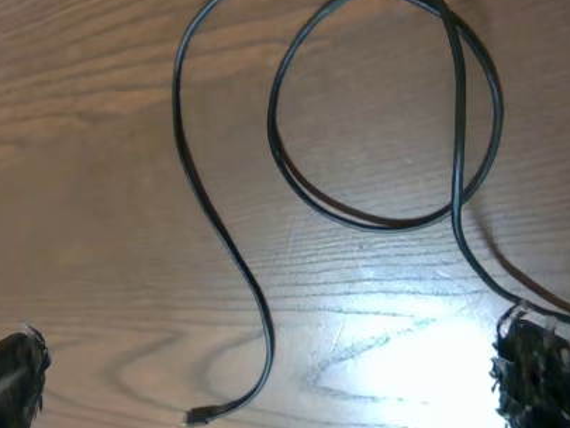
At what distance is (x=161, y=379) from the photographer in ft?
1.27

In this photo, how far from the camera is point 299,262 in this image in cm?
31.7

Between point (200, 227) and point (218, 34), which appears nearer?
point (218, 34)

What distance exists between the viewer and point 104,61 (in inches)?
13.10

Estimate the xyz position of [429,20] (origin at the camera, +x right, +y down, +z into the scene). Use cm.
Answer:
(8.0, -10.7, 25.6)

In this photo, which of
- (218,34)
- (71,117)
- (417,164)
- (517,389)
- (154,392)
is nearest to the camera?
(517,389)

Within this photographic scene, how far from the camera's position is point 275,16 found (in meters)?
0.28

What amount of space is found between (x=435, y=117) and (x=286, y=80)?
3.68 inches

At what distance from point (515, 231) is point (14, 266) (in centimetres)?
41.9

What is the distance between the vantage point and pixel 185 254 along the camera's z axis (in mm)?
348

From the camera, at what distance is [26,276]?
416mm

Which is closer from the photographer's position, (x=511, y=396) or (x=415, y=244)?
(x=511, y=396)

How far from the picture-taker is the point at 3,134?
0.39 m

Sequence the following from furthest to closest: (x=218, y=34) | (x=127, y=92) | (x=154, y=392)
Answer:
1. (x=154, y=392)
2. (x=127, y=92)
3. (x=218, y=34)

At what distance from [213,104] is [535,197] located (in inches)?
8.09

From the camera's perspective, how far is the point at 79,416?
0.43 meters

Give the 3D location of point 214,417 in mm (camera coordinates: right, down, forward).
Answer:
(-58, 165, 370)

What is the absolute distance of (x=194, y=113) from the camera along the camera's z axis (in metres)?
0.32

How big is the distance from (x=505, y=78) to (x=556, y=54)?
0.03 m

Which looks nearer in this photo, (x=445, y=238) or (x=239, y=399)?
(x=445, y=238)

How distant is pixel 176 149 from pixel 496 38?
0.700ft

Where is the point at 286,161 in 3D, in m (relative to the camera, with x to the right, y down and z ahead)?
(0.000, -0.035, 0.303)

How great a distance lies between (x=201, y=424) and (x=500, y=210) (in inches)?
11.25
